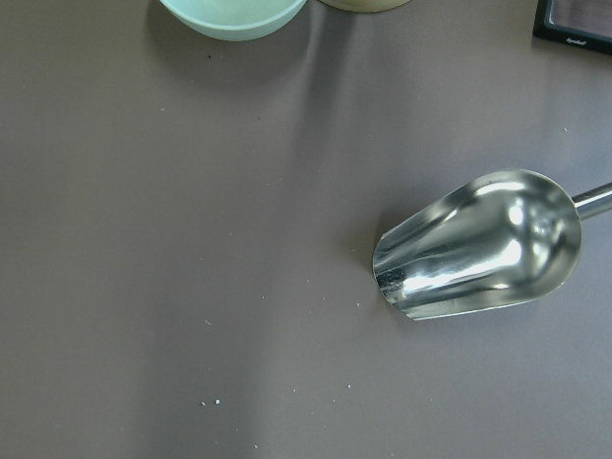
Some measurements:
**Question:** Estimate the camera's range to the metal scoop at pixel column 478, row 248. [centimetres] Number only.
**Answer:** 33.9

**Question:** Depth reading at pixel column 4, row 259? [centimetres] Number only.
**Answer:** 35.6

**Question:** how far away is pixel column 457, row 11 from the camera in this shot
[centimetres] Number only.
**Answer:** 38.0

**Question:** If you measured straight from pixel column 388, row 339 to the metal scoop at pixel column 478, row 248 with a ruler, what would you get? [centimetres] Number only.
**Answer:** 9.8

**Question:** Say the depth of pixel column 402, row 122. [centimetres] Number only.
**Answer:** 37.1

**Question:** What's the distance from my viewpoint to pixel column 204, row 238? [centimetres] Number only.
**Answer:** 36.0

